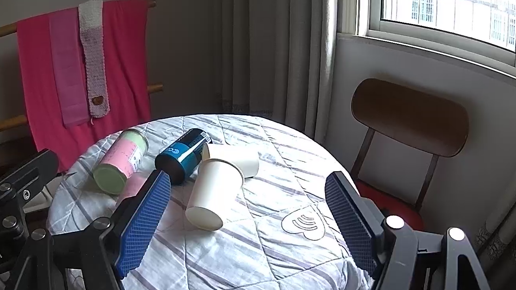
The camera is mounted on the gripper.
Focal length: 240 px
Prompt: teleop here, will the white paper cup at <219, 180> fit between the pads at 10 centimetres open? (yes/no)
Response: Yes

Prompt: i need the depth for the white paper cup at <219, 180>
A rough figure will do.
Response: I'd estimate 32 centimetres.

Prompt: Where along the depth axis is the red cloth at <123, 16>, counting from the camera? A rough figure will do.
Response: It's about 103 centimetres away.

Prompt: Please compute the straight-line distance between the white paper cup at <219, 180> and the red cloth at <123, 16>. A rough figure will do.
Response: ~107 centimetres

